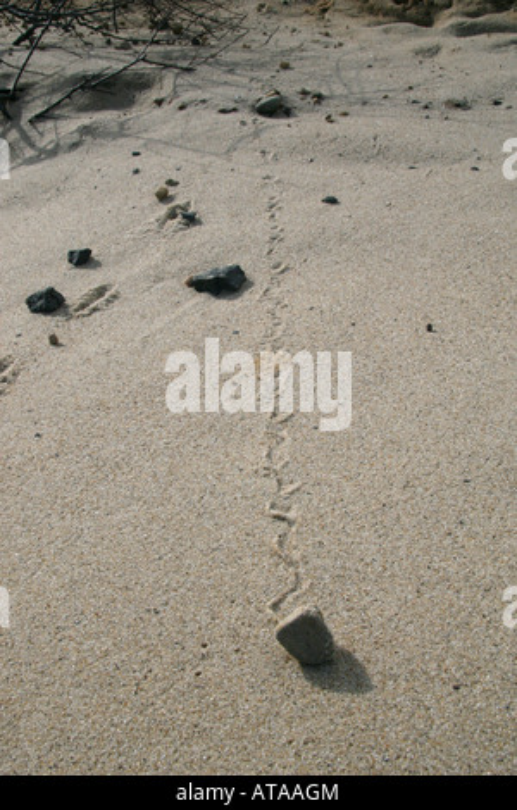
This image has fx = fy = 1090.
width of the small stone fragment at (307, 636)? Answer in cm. Approximately 5.0 centimetres.
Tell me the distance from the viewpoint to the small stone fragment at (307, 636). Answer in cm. Approximately 90.3 centimetres.
